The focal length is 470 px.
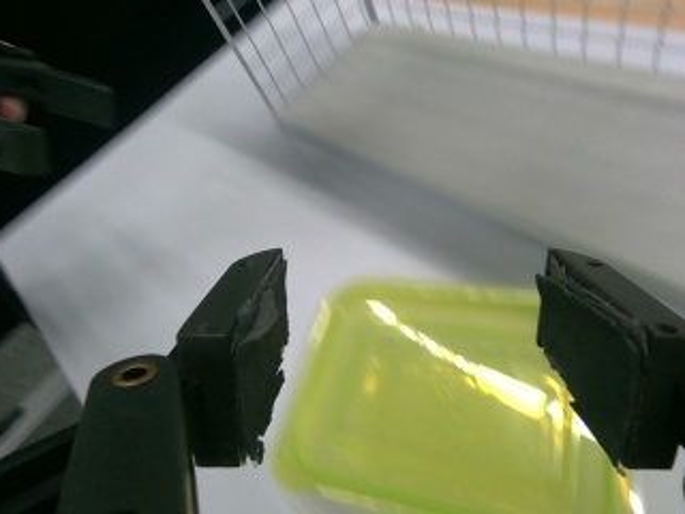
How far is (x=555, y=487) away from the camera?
0.589ft

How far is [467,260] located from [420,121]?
137 mm

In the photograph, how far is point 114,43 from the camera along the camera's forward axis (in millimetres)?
934

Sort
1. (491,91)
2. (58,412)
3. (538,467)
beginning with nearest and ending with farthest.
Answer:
(538,467) → (491,91) → (58,412)

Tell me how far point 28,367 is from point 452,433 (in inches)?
60.14

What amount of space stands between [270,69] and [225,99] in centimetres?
6.0

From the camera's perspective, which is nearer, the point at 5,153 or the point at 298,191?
the point at 5,153

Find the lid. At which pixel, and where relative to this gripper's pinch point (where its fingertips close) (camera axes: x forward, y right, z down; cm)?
(457, 412), offset (9.8, 3.6, 6.5)

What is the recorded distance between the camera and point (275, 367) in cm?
8.7

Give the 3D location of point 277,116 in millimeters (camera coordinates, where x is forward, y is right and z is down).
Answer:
(456, -62, -136)

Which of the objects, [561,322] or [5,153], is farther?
[5,153]

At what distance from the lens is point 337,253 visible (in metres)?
0.35

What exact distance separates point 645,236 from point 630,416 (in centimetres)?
22.9

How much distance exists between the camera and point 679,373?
2.50 inches

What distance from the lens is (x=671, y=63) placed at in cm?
31.0

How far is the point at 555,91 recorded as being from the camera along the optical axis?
33.6cm

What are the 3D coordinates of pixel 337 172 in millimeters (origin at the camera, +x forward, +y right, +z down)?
(396, -4, -72)

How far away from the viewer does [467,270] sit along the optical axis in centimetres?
29.9
